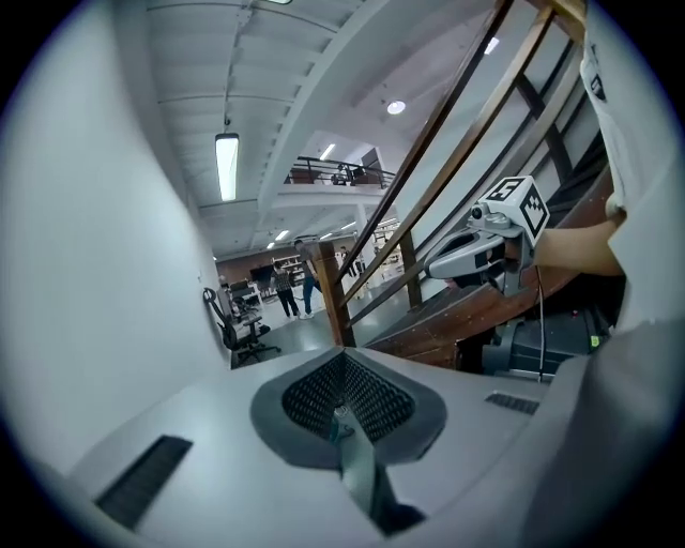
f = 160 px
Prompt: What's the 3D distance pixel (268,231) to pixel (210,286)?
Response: 284 cm

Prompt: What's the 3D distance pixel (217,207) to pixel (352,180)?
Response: 354 cm

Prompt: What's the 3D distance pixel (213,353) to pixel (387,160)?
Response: 675 cm

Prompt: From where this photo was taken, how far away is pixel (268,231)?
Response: Estimated at 450 cm.

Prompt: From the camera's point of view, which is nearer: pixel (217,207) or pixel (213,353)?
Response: That's pixel (213,353).

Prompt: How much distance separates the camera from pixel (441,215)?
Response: 167 cm, roughly.

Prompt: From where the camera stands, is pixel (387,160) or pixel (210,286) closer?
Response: Pixel (210,286) is nearer.

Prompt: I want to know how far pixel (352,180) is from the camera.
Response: I'd say 434 cm.

